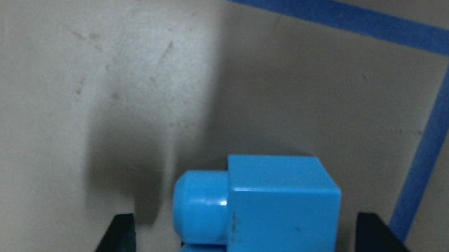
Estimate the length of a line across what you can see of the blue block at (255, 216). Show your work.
Physical span ≈ 5.7 cm
Edge pixels: (174, 216), (337, 216)
Span in pixels = 337 − 174 = 163 px
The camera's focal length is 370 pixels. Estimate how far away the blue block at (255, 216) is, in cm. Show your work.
Distance from the camera = focal length × physical span ÷ span in pixels = 370 × 5.7 ÷ 163 = 12.9 cm
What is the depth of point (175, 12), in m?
0.141
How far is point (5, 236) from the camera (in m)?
0.159
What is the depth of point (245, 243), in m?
0.128
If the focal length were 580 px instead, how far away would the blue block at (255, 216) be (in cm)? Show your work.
Distance from the camera = focal length × physical span ÷ span in pixels = 580 × 5.7 ÷ 163 = 20.3 cm
